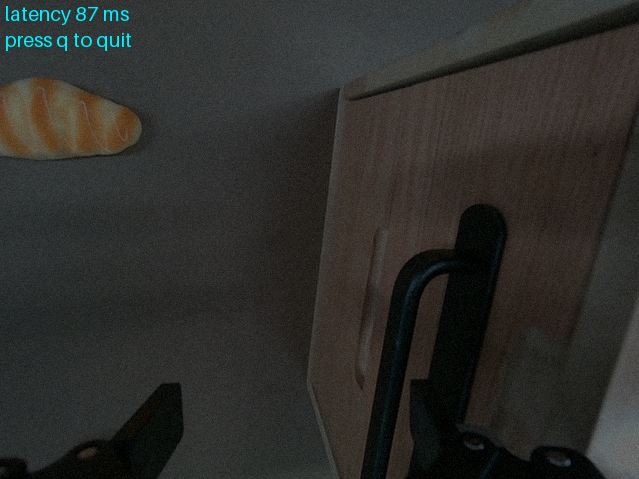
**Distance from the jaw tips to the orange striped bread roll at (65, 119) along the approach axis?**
16.8 centimetres

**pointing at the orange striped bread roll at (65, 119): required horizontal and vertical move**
19.3 centimetres left / 12.7 centimetres up

